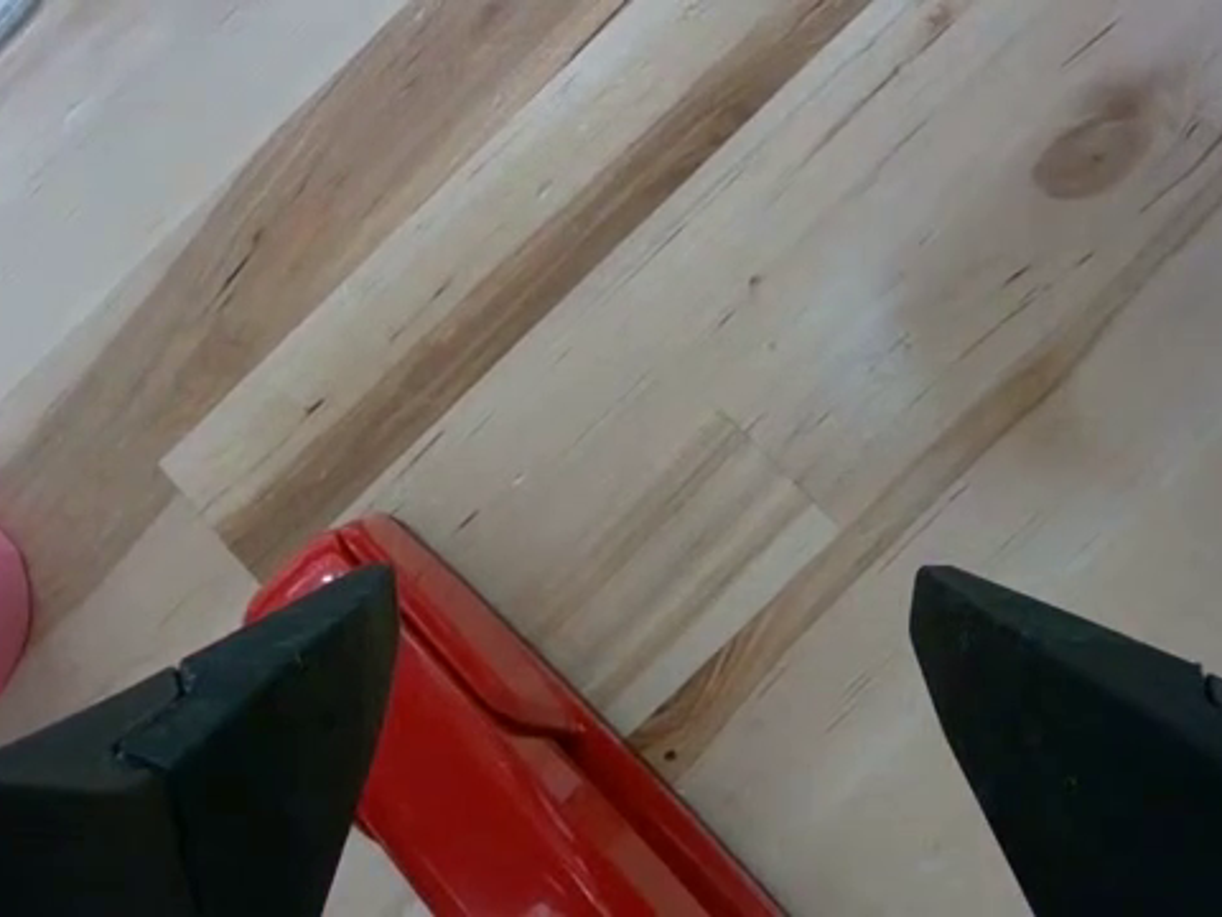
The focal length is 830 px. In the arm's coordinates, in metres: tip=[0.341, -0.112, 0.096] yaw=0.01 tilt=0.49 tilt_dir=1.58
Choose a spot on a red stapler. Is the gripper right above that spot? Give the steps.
Red stapler: pixel (497, 762)
Where the gripper would land: (623, 596)
Offset right in the picture ≈ -0.025 m
Offset up in the picture ≈ -0.030 m
Picture right, in the arm's axes = (cos(yaw), sin(yaw)) = (cos(0.01), sin(0.01)) = (1.000, 0.010)
Picture up, in the arm's axes = (-sin(yaw), cos(yaw)) = (-0.010, 1.000)
Move = offset right · picture right + offset up · picture up = -0.025 · (1.000, 0.010) + (-0.030) · (-0.010, 1.000) = (-0.025, -0.030) m
Target = tip + move = (0.341, -0.112) + (-0.025, -0.030) = (0.316, -0.142) m
Distance to move = √((-0.025)² + (-0.030)²) = 0.039 m
Lined up (within 0.02 m)? 0.039 ≥ 0.02, so no
